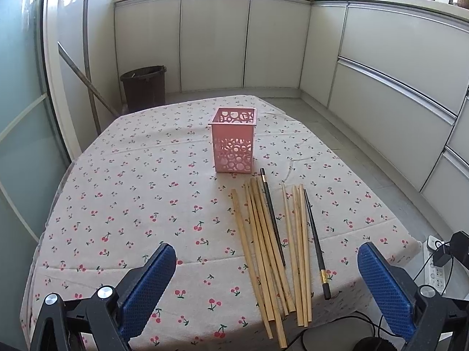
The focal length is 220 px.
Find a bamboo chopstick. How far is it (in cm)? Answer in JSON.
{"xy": [235, 196], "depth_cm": 36.2}
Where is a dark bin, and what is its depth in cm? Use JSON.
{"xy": [144, 85], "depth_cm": 89.5}
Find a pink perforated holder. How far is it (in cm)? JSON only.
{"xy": [233, 124], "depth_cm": 34.2}
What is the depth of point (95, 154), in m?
0.42
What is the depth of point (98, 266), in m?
0.23
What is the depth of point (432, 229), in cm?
68.8
